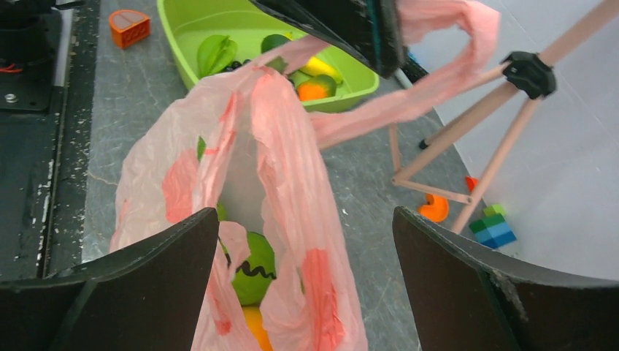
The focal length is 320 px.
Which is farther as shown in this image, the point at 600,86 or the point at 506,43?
the point at 506,43

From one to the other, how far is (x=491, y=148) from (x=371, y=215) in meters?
0.33

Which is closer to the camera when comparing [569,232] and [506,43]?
[569,232]

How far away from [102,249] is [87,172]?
0.336ft

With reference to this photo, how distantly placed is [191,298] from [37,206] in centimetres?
34.8

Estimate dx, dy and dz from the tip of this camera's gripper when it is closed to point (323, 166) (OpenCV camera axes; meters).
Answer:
(0.009, -0.023, 0.017)

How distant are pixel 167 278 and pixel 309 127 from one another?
101mm

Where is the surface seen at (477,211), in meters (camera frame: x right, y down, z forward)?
(0.342, 0.071, 0.634)

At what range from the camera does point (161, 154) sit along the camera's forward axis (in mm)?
299

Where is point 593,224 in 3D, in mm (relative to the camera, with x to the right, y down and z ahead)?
(461, 76, 503)

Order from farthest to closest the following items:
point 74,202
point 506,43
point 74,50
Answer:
point 506,43
point 74,50
point 74,202

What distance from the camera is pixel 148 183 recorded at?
0.986 ft

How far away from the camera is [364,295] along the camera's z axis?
0.45 meters

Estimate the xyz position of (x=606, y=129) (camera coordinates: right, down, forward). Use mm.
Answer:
(467, -73, 489)

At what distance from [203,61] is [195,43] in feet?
0.26

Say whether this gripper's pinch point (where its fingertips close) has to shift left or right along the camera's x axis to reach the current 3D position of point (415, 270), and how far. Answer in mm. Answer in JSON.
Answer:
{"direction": "right", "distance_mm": 42}

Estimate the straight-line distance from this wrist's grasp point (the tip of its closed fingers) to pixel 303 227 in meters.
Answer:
0.01

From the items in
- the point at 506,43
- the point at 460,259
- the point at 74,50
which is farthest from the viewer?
the point at 506,43

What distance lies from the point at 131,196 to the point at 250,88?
20.2 centimetres

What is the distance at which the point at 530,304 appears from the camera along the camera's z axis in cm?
5.8

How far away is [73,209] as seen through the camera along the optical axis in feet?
1.20

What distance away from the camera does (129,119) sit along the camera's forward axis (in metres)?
0.45

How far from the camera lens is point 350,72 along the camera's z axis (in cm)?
64.9

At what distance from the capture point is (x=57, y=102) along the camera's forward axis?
0.41 metres

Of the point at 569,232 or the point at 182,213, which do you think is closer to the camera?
the point at 182,213

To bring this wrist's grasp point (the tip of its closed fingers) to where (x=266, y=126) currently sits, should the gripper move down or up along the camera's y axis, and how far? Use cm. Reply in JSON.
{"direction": "up", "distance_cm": 4.3}

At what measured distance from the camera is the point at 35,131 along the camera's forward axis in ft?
1.26
